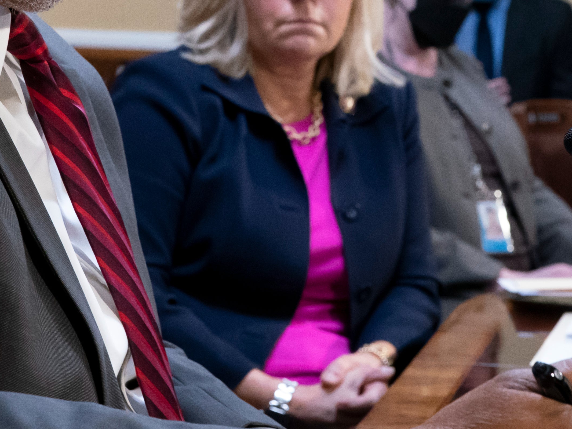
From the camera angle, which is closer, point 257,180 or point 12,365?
point 12,365

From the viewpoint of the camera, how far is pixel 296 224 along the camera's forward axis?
82.5 inches

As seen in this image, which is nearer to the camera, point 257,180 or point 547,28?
point 257,180

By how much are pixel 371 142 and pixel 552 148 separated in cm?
99

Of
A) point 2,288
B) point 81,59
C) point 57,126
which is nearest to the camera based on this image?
point 2,288

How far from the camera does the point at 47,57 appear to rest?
4.08 feet

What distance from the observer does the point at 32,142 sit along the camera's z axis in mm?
1185

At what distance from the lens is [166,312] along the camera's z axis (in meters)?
2.02

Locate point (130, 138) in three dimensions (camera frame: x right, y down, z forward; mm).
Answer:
(-256, -125, 2101)

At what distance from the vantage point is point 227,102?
216cm

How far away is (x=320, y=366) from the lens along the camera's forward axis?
2132 mm

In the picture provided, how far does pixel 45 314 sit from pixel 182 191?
3.55ft

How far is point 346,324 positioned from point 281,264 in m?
0.19

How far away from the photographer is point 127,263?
1194mm

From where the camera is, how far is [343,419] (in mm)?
2003

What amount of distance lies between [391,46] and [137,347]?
179cm

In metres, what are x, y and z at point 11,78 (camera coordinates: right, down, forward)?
(-0.26, -0.13, 1.20)

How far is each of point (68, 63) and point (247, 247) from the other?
29.1 inches

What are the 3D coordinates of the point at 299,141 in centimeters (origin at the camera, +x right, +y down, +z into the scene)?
(2, -13, 223)

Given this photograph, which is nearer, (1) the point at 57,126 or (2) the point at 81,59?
(1) the point at 57,126

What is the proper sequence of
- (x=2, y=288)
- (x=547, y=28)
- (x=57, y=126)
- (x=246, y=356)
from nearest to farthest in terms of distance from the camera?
(x=2, y=288) → (x=57, y=126) → (x=246, y=356) → (x=547, y=28)

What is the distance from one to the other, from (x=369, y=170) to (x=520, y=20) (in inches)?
103

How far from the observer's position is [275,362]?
210 cm
